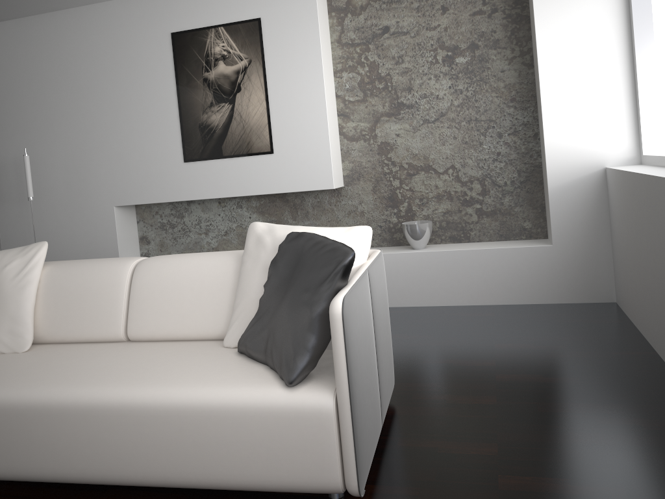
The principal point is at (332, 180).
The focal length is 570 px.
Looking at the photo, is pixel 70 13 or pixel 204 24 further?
pixel 70 13

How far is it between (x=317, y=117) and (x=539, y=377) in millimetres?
2293

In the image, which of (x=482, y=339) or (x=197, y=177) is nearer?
(x=482, y=339)

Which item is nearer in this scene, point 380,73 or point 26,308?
point 26,308

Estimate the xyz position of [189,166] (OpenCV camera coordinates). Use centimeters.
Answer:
(-111, -11, 443)

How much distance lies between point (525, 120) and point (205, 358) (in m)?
2.85

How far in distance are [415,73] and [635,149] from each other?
1545mm

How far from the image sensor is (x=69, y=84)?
4677mm

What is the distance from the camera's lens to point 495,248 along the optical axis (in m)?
3.85

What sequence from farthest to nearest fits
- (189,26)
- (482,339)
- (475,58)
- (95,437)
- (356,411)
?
1. (189,26)
2. (475,58)
3. (482,339)
4. (95,437)
5. (356,411)

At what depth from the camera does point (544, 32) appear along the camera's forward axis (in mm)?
3698

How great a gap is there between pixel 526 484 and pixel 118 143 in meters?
3.84

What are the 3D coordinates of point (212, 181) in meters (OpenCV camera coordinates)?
(-0.92, 0.01, 4.38)

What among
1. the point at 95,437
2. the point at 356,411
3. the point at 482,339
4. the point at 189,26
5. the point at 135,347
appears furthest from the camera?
the point at 189,26

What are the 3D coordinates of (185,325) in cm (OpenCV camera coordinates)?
(-62, 61, 241)

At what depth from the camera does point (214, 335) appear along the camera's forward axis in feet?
7.82

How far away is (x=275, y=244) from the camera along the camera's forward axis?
7.60 ft

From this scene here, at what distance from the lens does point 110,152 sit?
461cm

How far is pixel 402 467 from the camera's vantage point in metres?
1.96

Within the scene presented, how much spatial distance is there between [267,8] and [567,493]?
11.5ft

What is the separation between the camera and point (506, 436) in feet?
6.90

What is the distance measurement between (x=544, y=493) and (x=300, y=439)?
0.76 metres

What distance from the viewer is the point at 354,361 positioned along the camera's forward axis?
1.74 meters
